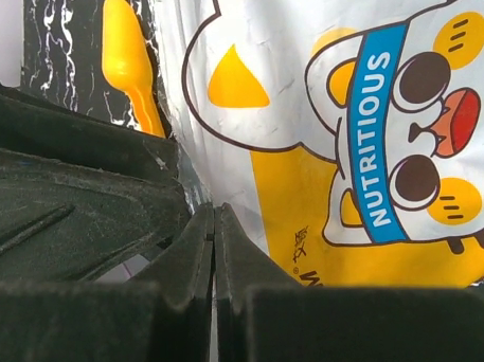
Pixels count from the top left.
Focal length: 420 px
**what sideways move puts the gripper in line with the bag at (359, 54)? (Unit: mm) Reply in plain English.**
Taken left-right from the claw, the bag at (359, 54) is located 55 mm to the right.

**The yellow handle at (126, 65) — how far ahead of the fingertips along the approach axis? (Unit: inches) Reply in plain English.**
Looking down the gripper's axis, the fingertips are behind the yellow handle at (126, 65) by 12.6 in.

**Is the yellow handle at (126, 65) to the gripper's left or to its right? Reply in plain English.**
In the photo, the yellow handle at (126, 65) is found to the left of the gripper.

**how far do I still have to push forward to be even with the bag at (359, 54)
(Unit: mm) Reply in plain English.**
The forward offset of the bag at (359, 54) from the gripper's fingertips along the approach axis is 51 mm.

